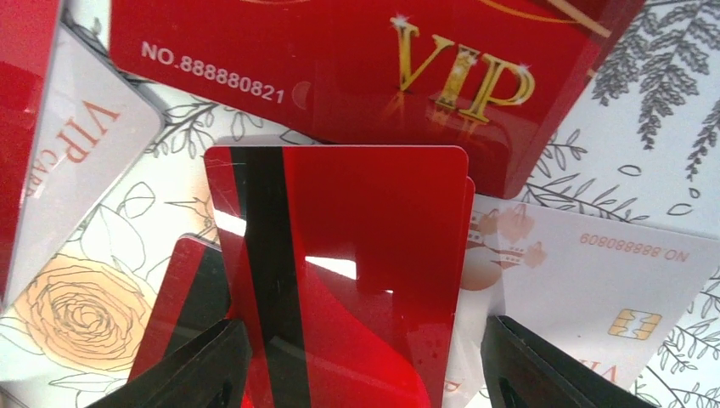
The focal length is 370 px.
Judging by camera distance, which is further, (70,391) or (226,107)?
(70,391)

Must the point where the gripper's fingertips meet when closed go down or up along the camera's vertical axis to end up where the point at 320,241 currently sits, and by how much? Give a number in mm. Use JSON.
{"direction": "up", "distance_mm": 26}

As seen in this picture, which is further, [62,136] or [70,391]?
[70,391]

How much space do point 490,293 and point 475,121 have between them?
44 mm

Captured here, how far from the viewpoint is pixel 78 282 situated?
0.091 meters

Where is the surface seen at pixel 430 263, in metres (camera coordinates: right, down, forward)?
(0.015, 0.013, 0.082)

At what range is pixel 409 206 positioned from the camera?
0.075 metres

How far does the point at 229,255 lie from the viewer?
0.274 ft

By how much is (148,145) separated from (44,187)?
2.7 cm

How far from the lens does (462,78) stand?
2.69 inches

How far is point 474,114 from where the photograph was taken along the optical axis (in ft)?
0.234

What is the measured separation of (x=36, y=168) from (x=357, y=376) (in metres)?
0.089

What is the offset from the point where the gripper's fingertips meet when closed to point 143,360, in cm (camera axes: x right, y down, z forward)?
(-6.3, 0.9, 0.6)

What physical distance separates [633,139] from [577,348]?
57 mm

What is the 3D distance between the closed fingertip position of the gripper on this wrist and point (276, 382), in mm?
29

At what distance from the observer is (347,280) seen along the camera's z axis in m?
0.085

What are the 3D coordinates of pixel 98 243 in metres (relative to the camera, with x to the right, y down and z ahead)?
(-0.063, 0.009, 0.086)

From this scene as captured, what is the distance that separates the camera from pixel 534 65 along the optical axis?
6.7 centimetres

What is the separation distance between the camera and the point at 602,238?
0.084 meters

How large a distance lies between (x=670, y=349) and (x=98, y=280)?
0.152m

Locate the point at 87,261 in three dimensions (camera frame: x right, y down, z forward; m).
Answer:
(-0.067, 0.013, 0.088)

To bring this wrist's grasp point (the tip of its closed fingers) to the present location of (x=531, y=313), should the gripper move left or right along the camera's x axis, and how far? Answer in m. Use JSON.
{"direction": "right", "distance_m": 0.041}

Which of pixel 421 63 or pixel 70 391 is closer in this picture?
pixel 421 63

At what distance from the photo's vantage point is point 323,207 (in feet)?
0.251

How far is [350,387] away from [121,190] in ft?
0.245
